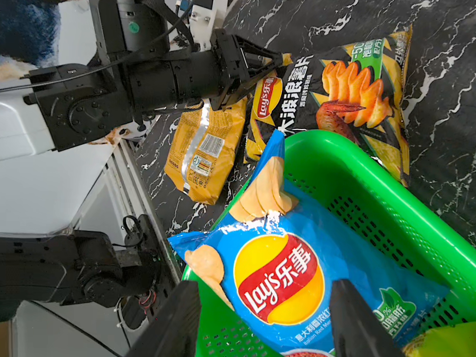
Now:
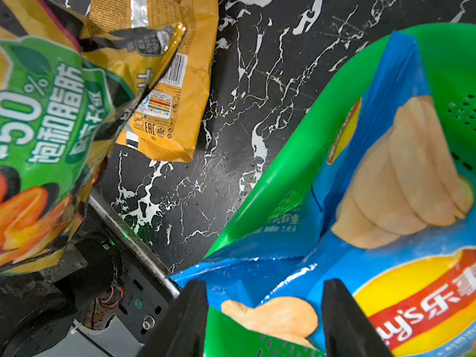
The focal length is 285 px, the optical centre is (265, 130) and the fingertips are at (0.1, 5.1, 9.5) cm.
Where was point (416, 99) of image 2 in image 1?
[273, 157]
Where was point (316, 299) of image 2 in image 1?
[221, 250]
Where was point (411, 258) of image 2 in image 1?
[263, 233]
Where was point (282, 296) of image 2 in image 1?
[206, 244]
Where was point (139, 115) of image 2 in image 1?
[191, 171]
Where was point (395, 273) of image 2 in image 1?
[257, 242]
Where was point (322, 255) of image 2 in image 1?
[224, 224]
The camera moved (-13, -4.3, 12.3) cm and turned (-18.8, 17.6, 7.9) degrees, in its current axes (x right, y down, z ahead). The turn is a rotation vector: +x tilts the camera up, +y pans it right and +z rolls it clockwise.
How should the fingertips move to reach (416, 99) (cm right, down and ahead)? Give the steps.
Same point in image 1: (273, 157)
Lens distortion: small
Corrected for the turn = (273, 157) rotated by (18.8, -17.6, -7.9) degrees = (179, 66)
Shift in x = 179 - 416 = -237 px
Pixels from centre = 179 - 265 = -86 px
Depth = (focal length * move right - pixels from centre * move ahead) / shift = (285 * (-13) - (-86) * 12.3) / (-237) = (-3705 - (-1057.8)) / (-237) = -2647.2 / (-237) = 11.2 cm
Right of the camera = (x - centre x) * depth / focal length = (416 - 265) * 11.2 / 285 = 5.9 cm
Down from the camera = (y - centre y) * depth / focal length = (99 - 130) * 11.2 / 285 = -1.2 cm
From the fingertips = (right, down, depth) - fingertips = (5.9, -1.2, 11.2) - (0.1, 5.1, 9.5) = (5.8, -6.3, 1.7) cm
Between the fingers? no
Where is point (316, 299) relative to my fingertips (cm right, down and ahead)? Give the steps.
Same point in image 1: (221, 250)
Lens distortion: small
Corrected for the turn = (221, 250) rotated by (18.8, -17.6, -7.9) degrees = (143, 166)
Shift in x = 143 - 316 = -173 px
Pixels from centre = 143 - 265 = -122 px
Depth = (focal length * move right - pixels from centre * move ahead) / shift = (285 * (-13) - (-122) * 12.3) / (-173) = (-3705 - (-1500.6)) / (-173) = -2204.4 / (-173) = 12.7 cm
Right of the camera ≈ 2.3 cm
Down from the camera ≈ 7.0 cm
From the fingertips = (right, down, depth) - fingertips = (2.3, 7.0, 12.7) - (0.1, 5.1, 9.5) = (2.2, 1.9, 3.2) cm
Between the fingers? no
